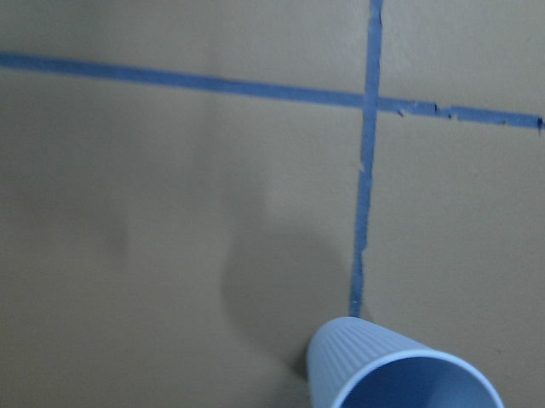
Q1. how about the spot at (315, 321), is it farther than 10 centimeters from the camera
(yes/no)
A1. yes

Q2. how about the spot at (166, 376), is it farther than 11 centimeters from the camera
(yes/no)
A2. yes

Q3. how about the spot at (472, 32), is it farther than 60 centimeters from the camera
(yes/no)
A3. no

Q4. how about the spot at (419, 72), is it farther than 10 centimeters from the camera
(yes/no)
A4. yes

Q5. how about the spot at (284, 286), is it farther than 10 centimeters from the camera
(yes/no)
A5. yes

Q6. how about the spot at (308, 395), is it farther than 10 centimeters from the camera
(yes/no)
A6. yes

